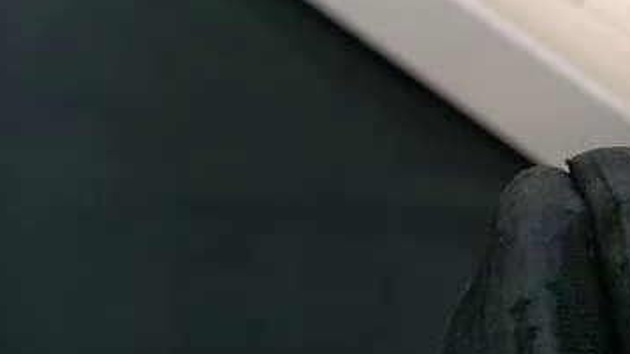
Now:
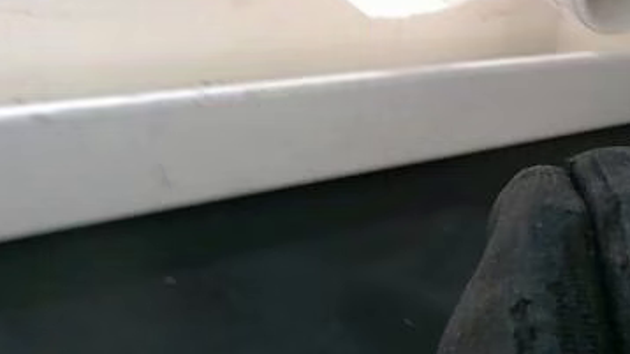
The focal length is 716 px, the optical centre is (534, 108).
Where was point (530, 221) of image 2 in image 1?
on the gripper
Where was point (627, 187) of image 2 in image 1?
on the gripper
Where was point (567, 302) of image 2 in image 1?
on the gripper
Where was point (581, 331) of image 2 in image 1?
on the gripper
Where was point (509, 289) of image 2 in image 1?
on the gripper
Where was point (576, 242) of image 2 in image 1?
on the gripper
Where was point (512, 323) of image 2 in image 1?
on the gripper
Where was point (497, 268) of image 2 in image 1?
on the gripper
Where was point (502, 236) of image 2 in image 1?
on the gripper
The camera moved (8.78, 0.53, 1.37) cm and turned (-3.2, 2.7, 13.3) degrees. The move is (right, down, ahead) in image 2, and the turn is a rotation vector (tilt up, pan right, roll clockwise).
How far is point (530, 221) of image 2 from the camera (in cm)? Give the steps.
In image 1: it moves with the camera, so can't triangulate
Depth ≈ 7.7 cm
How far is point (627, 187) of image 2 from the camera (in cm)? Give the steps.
In image 1: it moves with the camera, so can't triangulate
Depth ≈ 8.0 cm
